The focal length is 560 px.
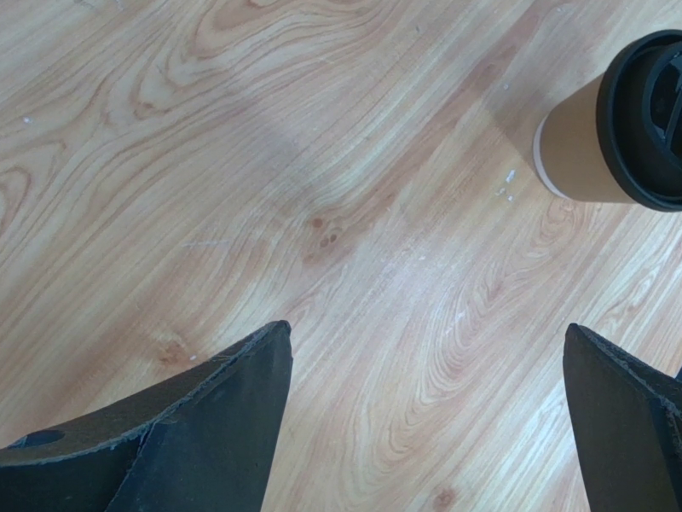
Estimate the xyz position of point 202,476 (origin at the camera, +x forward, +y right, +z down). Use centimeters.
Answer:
(9.5, -2.2, 3.6)

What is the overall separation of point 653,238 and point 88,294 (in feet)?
1.168

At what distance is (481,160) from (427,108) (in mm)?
45

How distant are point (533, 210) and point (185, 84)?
0.685ft

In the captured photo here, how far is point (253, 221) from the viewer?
11.06 inches

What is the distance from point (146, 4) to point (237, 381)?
0.216 metres

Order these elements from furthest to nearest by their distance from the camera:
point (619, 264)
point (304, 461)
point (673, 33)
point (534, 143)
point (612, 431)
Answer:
point (619, 264) → point (534, 143) → point (304, 461) → point (673, 33) → point (612, 431)

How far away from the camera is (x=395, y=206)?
30.6 centimetres

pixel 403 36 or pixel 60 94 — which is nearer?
pixel 60 94

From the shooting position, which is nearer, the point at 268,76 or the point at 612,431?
the point at 612,431

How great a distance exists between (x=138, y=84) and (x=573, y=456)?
0.335m

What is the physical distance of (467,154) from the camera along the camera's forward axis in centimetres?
32.1

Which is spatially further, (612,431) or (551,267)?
(551,267)

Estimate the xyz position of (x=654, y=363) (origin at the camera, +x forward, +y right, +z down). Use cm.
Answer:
(37.6, 23.1, 8.0)

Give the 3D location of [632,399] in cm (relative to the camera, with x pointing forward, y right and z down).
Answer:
(9.0, 5.2, 2.5)

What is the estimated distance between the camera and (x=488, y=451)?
328 millimetres

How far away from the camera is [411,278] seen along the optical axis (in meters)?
0.309

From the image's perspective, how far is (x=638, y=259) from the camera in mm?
370

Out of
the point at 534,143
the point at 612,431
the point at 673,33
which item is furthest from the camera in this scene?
the point at 534,143

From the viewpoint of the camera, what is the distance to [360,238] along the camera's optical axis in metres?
0.299

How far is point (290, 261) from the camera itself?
287 mm

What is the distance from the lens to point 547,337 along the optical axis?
0.342 m

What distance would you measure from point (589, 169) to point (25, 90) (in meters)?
0.259
